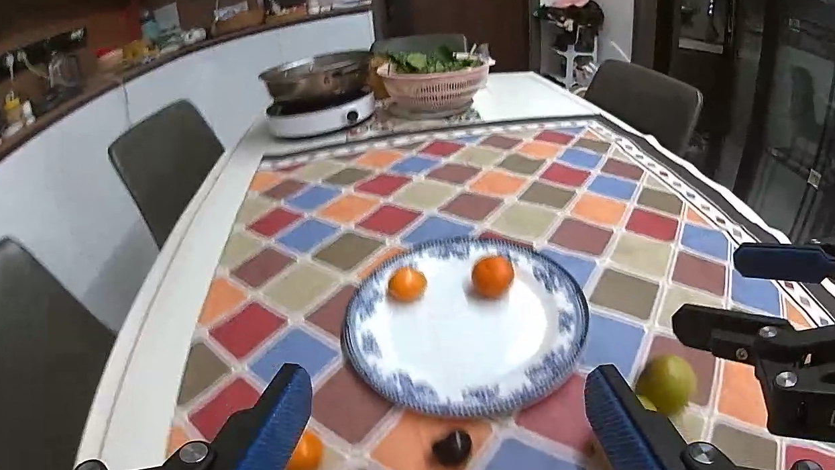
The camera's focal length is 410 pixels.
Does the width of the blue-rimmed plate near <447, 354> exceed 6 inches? Yes
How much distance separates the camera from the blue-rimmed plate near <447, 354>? 13.5 inches
